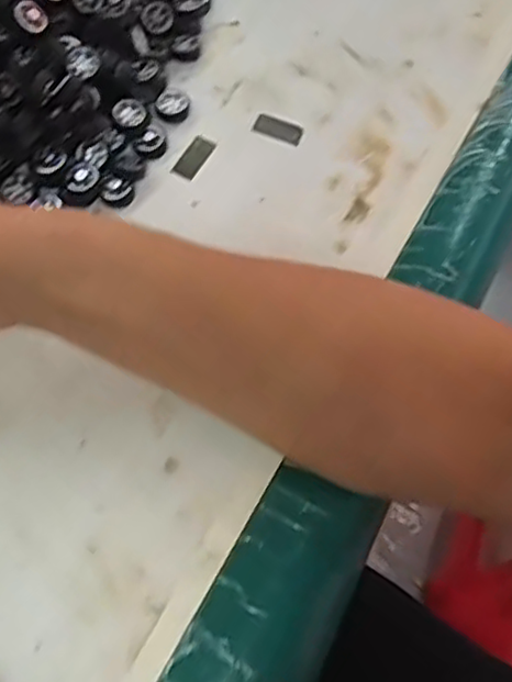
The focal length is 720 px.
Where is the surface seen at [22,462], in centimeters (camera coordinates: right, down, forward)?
(-10.5, 5.5, 33.2)

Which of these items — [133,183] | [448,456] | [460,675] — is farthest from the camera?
[460,675]

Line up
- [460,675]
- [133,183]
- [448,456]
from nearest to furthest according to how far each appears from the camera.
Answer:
1. [448,456]
2. [133,183]
3. [460,675]

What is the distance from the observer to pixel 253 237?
376 millimetres

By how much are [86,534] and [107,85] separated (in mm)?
225

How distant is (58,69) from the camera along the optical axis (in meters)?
0.362

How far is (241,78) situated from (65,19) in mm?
102

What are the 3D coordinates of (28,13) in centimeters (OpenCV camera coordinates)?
(-11.6, -16.6, 35.6)

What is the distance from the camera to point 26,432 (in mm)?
337

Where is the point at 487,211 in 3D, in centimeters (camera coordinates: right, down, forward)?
(12.4, -7.0, 38.5)

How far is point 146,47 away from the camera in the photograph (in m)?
0.398

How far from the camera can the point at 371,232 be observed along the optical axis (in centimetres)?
37.6

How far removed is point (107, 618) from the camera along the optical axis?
1.011ft

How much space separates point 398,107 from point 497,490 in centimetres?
23.0

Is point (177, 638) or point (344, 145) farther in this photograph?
point (344, 145)

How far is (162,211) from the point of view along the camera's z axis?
1.249 ft

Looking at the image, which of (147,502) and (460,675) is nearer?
(147,502)

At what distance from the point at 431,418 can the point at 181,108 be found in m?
0.225

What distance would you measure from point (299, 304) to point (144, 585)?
0.445ft

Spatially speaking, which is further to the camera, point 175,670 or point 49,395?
point 49,395

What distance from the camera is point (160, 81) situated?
0.402 metres

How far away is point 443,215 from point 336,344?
136 millimetres

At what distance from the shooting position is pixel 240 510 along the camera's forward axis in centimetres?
32.1
